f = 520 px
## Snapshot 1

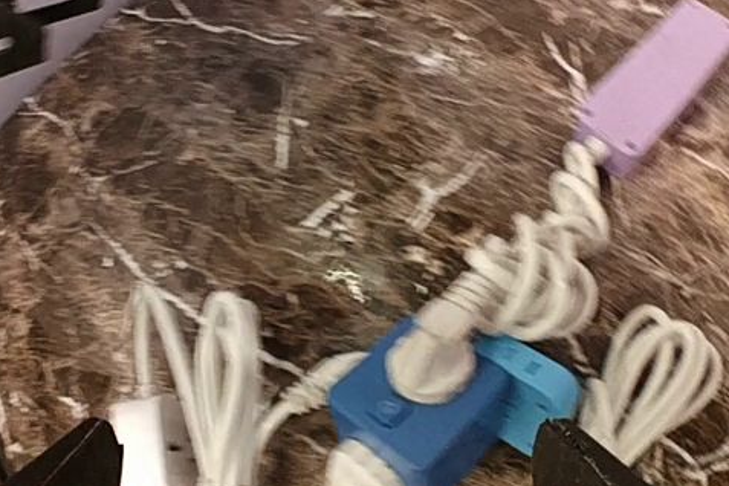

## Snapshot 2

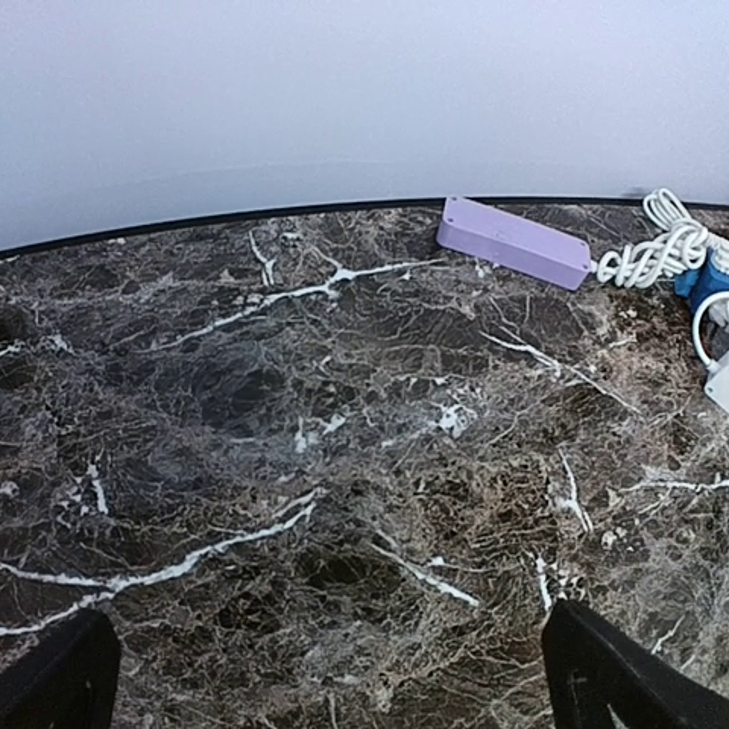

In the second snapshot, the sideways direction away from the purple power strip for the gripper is left.
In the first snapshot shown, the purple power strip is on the right.
